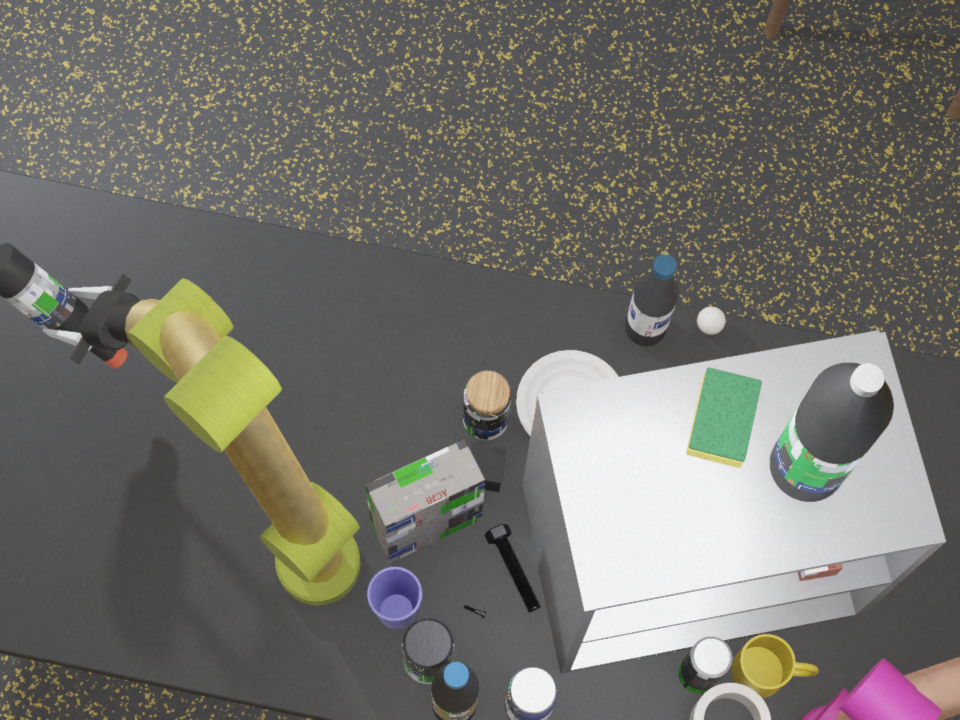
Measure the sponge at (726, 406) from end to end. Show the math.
Actual span ≈ 10.7 cm
Edge pixels: (714, 461), (734, 373)
Span in the image = √((734 − 714)² + (461 − 373)²) = 90 px
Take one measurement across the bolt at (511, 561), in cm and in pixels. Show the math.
Actual span ≈ 12.4 cm
Edge pixels: (494, 527), (535, 609)
Span in the image = √((535 − 494)² + (609 − 527)²) = 92 px
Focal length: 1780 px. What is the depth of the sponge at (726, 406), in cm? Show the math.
Depth = focal length × actual span / span in the image = 1780 × 10.7 / 90 = 211.6 cm
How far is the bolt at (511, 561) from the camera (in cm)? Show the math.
Depth = focal length × actual span / span in the image = 1780 × 12.4 / 92 = 239.9 cm
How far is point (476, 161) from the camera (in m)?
3.323
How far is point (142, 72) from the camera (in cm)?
337.0
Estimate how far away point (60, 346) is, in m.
2.525
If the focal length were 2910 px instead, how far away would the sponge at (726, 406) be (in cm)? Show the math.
Depth = focal length × actual span / span in the image = 2910 × 10.7 / 90 = 346.0 cm
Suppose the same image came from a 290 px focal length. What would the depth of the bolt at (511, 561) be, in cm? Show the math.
Depth = focal length × actual span / span in the image = 290 × 12.4 / 92 = 39.1 cm
